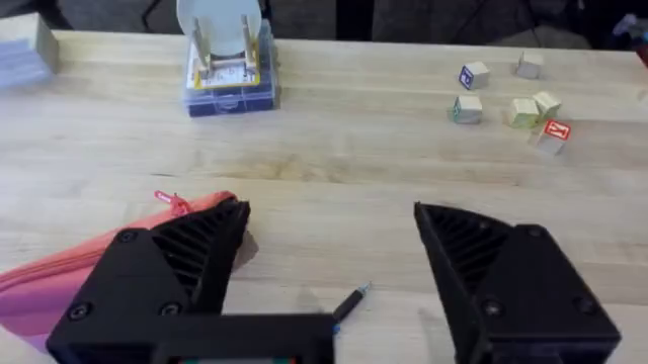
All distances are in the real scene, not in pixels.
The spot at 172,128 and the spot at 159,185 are 4.0 in apart.
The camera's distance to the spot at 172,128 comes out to 21.1 in.
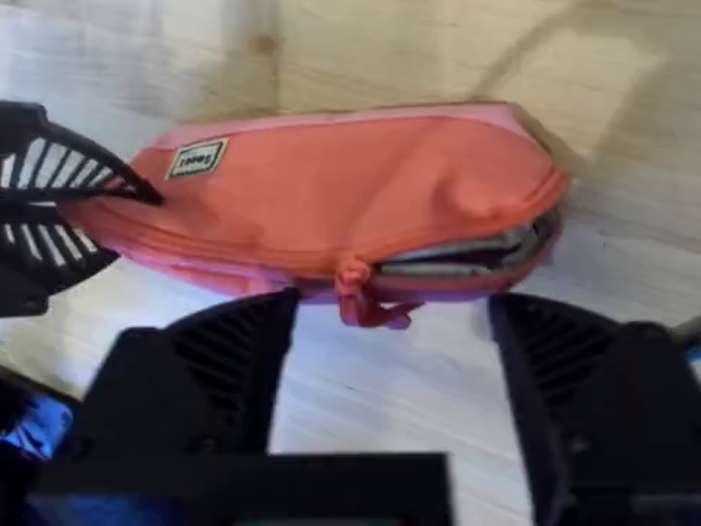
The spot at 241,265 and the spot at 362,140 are 2.9 in apart.
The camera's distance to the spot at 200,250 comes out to 9.1 in.
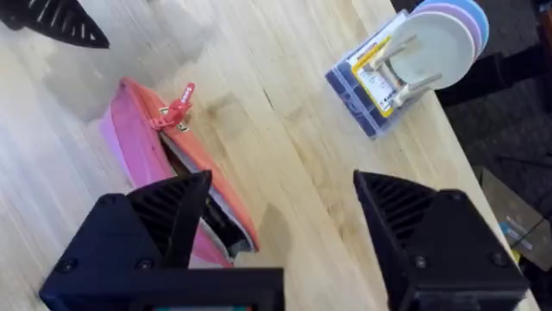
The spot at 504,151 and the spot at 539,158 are 14.5 in apart.
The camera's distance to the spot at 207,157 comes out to 14.4 in.
